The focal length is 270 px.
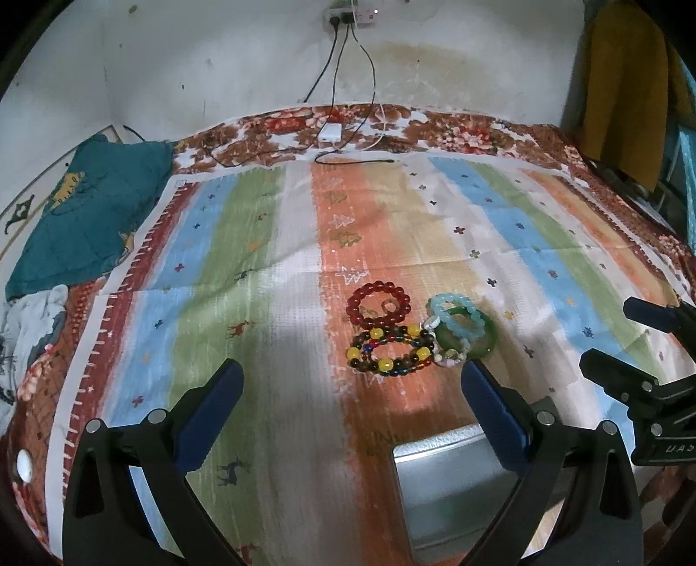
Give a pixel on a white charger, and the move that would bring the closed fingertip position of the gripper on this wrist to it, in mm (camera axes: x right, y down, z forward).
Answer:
(330,131), offset (-69, -533, 617)

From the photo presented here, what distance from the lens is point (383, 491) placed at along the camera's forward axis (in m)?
0.175

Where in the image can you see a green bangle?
[480, 343]

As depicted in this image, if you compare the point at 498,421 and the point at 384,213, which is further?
the point at 384,213

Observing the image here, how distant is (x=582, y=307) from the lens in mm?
307

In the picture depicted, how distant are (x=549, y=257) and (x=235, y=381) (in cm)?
49.8

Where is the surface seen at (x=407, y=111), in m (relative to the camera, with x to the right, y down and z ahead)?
(0.196, -0.632, 0.798)

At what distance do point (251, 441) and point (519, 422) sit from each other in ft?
0.718

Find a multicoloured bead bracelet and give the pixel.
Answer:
[390, 350]

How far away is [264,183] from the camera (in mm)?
539

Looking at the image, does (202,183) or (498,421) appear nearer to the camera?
(498,421)

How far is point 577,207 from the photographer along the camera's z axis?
0.548m

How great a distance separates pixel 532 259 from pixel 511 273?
2.73 inches

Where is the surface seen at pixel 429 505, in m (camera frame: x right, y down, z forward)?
(0.065, 0.183, 0.163)

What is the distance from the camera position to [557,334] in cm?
27.6

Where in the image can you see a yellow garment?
[627, 86]

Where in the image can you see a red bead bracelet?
(379, 303)

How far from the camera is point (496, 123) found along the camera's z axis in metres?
0.841

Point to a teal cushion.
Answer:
[83, 213]

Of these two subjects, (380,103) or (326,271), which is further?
(380,103)

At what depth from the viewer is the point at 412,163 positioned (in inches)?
24.31

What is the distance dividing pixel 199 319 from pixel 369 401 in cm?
22.5

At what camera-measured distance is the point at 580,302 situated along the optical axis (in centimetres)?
31.4
